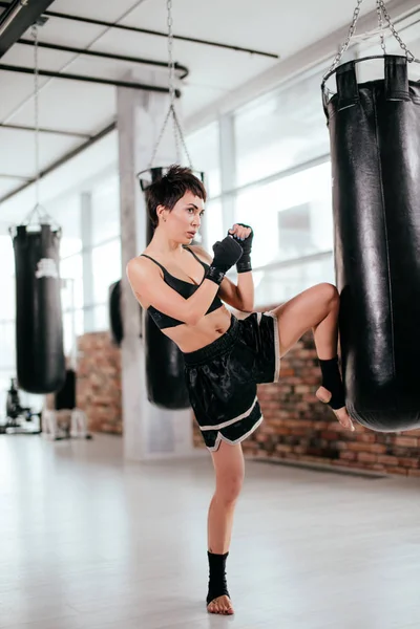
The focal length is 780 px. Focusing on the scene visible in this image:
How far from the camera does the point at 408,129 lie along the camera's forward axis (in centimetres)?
249

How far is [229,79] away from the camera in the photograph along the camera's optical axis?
25.3ft

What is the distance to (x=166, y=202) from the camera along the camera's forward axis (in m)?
2.80

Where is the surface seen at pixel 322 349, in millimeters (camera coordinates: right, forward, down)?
(388, 2680, 121)

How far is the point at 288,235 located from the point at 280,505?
10.4 feet

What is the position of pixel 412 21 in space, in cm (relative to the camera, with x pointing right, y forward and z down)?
(157, 604, -228)

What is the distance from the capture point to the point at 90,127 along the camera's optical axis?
9.05 m

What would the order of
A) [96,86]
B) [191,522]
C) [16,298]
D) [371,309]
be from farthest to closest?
1. [96,86]
2. [16,298]
3. [191,522]
4. [371,309]

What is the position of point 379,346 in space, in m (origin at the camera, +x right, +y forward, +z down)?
(0.53, 2.43, 0.10)

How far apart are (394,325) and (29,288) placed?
4.08m

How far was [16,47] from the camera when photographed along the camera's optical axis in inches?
258

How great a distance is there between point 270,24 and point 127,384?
362 cm

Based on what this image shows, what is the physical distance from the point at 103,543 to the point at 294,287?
3.86 meters

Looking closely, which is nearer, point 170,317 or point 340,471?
point 170,317

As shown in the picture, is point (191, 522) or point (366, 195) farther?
point (191, 522)

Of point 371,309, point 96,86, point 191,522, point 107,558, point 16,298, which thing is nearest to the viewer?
point 371,309

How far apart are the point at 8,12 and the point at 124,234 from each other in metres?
2.92

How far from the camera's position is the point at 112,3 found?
5934 mm

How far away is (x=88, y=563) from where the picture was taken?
3631 millimetres

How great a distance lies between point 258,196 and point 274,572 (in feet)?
16.8

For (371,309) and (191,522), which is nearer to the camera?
(371,309)

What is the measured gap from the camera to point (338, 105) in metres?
2.61

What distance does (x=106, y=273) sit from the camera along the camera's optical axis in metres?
11.5
